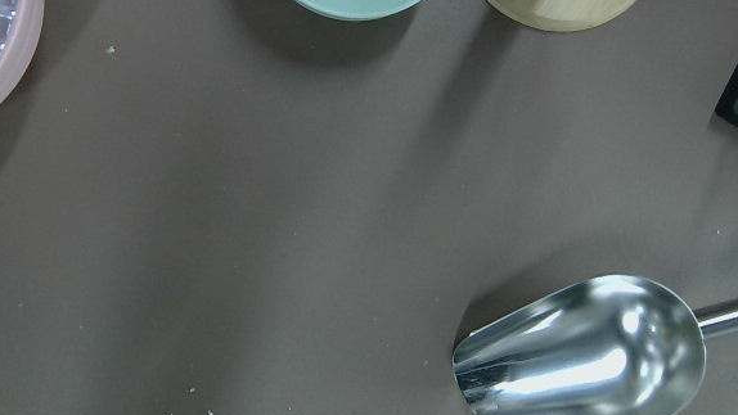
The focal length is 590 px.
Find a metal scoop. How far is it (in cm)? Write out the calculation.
Pixel: (602, 357)
Endpoints: (453, 364), (703, 348)
Span in pixels = √((703 − 453)² + (364 − 348)²) = 251 px
Physical span ≈ 15.3 cm
Distance = focal length × physical span / span in pixels = 590 × 15.3 / 251 = 36.0 cm
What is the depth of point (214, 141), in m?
0.40
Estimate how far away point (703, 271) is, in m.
0.41
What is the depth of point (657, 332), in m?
0.37
